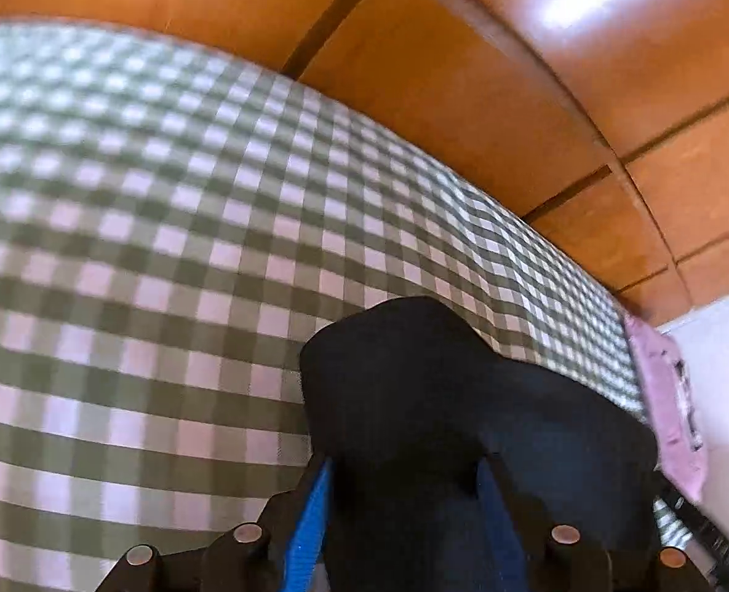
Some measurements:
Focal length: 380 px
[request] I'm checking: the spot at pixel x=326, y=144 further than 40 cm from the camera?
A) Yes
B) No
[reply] B) No
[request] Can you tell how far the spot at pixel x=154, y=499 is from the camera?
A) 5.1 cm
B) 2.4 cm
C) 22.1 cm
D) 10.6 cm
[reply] D) 10.6 cm
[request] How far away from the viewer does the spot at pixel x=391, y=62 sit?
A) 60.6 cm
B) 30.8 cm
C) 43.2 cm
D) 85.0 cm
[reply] B) 30.8 cm
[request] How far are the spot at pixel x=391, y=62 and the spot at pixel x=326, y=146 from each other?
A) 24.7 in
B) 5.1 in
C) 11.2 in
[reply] B) 5.1 in
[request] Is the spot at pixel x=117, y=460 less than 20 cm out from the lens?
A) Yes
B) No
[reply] A) Yes
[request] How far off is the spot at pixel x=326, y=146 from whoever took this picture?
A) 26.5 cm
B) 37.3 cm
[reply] A) 26.5 cm
